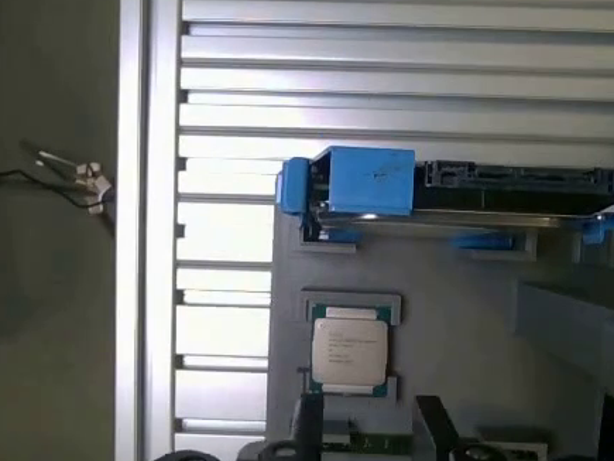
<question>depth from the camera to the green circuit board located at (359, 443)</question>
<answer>12 inches</answer>
